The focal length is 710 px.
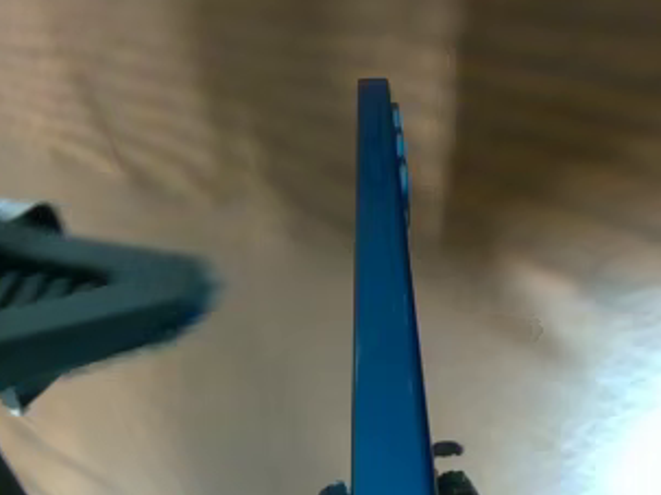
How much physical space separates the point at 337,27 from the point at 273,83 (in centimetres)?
3.6

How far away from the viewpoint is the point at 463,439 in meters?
0.228

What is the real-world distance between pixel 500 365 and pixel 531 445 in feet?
0.086

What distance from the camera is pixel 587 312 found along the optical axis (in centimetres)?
19.1

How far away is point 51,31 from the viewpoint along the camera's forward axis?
37.0 cm

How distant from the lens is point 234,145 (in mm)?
285

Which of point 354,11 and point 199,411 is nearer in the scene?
point 354,11

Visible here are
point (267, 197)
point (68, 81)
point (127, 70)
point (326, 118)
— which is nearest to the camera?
point (326, 118)

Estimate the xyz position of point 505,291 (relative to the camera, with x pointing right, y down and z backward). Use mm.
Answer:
(52, 13, -208)

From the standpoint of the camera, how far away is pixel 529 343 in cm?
20.6

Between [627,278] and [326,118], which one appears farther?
[326,118]

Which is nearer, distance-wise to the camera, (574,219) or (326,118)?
(574,219)

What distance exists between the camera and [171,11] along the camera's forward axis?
29.9cm

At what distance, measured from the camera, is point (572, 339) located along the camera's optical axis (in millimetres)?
195

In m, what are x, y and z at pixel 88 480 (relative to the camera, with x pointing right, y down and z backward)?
(-0.146, 0.142, -0.432)

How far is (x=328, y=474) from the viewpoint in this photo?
0.278 meters

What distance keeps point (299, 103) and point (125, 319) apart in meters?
0.161

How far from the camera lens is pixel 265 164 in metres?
0.274

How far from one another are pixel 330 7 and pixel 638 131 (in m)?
0.112

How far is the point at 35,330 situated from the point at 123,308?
12 millimetres

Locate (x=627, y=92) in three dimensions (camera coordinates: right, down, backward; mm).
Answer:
(75, -39, -175)

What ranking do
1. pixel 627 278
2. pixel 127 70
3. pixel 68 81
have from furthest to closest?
pixel 68 81, pixel 127 70, pixel 627 278

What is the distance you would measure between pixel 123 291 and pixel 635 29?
0.136 meters
